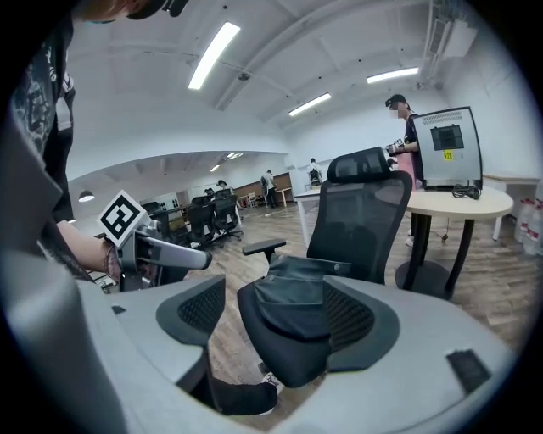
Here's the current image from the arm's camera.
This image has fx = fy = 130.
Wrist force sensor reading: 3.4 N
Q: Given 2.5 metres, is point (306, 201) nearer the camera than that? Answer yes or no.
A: yes
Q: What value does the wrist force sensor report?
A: The wrist force sensor reports 3.4 N.
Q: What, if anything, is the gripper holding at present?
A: The gripper does not appear to be holding anything.
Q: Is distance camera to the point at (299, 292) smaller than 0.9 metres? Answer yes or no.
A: yes
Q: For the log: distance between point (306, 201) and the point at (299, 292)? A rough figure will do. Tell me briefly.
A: Roughly 1.4 metres in a straight line.
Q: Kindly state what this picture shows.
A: The picture shows a gripper's view of a black office chair in a bright workspace, with a round table nearby and people in the background.
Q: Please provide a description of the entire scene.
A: The photograph shows a spacious indoor room with white walls, a wood-look floor and long ceiling lights, viewed through a wide-angle lens. A black office chair with a dark item on its seat stands in front of the gripper, and a round table to the right holds a large grey and black device. Several people and additional dark chairs are visible farther back in the room.
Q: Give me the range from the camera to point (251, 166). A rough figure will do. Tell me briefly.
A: Estimated at 5.5 metres.
